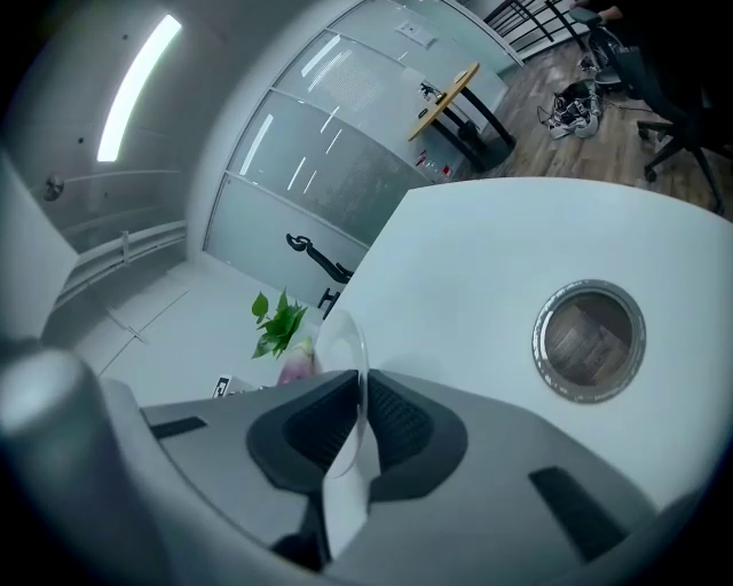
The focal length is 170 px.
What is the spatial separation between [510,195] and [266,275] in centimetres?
248.7

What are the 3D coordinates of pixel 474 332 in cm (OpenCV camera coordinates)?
(8.7, 3.5, 12.4)

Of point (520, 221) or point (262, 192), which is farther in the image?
point (262, 192)

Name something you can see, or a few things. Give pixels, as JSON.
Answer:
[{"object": "eggplant", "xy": [296, 364]}, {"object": "plate", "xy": [343, 343]}]

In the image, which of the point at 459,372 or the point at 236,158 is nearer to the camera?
the point at 459,372

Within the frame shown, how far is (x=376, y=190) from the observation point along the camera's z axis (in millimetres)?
1799

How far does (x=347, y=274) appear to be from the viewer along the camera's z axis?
1.526m

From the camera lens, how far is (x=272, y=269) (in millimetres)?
2107

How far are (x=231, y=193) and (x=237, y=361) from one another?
1880 mm

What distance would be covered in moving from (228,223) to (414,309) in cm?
249.7

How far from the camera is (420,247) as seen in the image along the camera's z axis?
26.3 cm

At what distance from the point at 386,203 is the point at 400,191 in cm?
20.8

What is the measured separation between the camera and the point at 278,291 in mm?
2254

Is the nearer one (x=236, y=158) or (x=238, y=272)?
(x=236, y=158)

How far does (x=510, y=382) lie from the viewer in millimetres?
82

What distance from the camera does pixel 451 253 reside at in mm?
191

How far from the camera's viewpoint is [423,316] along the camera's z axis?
7.47 inches

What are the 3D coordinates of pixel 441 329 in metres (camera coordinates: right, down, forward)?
(0.073, 0.039, 0.158)
